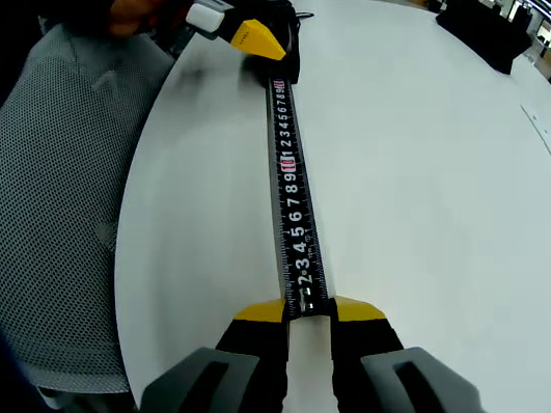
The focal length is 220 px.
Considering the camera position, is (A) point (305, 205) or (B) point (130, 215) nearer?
(A) point (305, 205)

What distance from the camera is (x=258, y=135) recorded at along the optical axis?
18.3cm

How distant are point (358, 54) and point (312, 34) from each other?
0.289ft

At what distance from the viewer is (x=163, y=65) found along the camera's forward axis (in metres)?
0.265

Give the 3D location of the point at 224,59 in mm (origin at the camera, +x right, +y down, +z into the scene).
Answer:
(-77, -201, 251)

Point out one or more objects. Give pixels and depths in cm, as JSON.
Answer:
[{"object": "blade", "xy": [292, 207], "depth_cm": 13.8}]

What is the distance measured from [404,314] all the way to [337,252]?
64mm

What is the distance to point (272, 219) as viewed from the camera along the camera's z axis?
15.2 centimetres

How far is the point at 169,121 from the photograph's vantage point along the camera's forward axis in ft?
0.696

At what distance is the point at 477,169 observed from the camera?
142 millimetres

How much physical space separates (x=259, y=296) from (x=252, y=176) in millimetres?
87

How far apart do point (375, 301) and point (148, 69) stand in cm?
38.4

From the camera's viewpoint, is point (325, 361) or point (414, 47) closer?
point (325, 361)

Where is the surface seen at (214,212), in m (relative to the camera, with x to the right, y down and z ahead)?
(-0.046, 0.005, 0.161)

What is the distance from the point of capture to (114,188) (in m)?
0.198

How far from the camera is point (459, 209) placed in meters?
0.133

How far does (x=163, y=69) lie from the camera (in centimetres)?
26.5

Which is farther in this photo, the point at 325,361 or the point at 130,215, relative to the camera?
the point at 130,215
